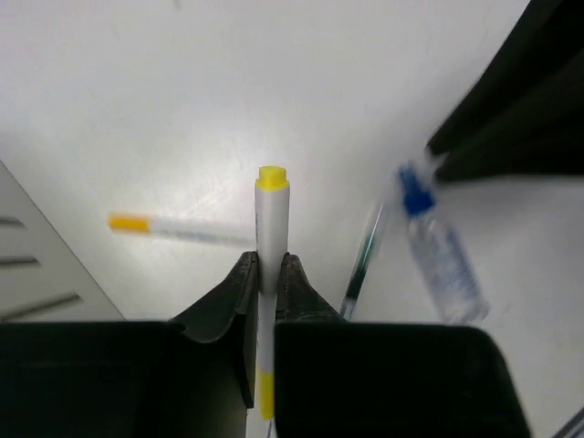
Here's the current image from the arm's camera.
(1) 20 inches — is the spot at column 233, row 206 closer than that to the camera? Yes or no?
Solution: Yes.
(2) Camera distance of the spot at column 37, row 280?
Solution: 8.2 inches.
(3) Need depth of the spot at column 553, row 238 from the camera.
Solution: 12.1 inches.
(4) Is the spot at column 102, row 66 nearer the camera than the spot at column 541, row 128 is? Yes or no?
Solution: No.
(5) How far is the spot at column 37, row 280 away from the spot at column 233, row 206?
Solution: 5.4 inches.
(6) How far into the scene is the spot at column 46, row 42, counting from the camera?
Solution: 11.1 inches.
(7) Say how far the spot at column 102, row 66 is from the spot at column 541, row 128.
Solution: 11.8 inches.
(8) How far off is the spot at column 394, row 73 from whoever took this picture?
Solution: 12.0 inches.
